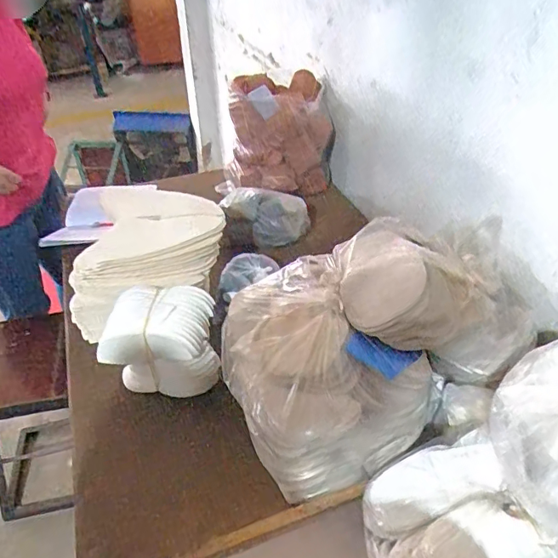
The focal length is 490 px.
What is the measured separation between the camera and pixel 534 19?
0.63 meters

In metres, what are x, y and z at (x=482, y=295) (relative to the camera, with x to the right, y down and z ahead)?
(0.282, 0.023, 0.679)

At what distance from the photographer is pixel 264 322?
2.218 feet

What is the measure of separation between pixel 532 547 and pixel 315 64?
1064 millimetres

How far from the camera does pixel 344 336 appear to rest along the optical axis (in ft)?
2.04

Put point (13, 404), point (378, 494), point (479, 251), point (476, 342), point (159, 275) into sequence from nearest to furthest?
point (378, 494) → point (476, 342) → point (479, 251) → point (159, 275) → point (13, 404)

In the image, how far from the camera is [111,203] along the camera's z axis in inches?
38.95

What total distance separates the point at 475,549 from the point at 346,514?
0.586 feet

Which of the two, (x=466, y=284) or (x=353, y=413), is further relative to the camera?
(x=466, y=284)

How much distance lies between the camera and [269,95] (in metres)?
1.16

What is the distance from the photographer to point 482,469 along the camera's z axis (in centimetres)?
56.7

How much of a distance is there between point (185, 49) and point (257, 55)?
256mm

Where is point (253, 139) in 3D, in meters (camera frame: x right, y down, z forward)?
(-0.056, -0.311, 1.097)

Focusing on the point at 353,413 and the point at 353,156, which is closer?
the point at 353,413

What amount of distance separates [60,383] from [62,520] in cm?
51.4

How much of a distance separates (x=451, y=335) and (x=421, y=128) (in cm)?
49.2

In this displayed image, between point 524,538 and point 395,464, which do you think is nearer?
point 524,538

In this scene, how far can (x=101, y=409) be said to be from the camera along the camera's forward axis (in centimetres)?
123.2

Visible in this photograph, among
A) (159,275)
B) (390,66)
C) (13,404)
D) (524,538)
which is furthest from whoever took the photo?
(13,404)

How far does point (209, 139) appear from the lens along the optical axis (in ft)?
8.56

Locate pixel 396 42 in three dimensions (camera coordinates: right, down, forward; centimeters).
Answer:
(22.0, -44.1, 91.7)

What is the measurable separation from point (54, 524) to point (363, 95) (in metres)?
1.44

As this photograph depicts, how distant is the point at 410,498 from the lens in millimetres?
565
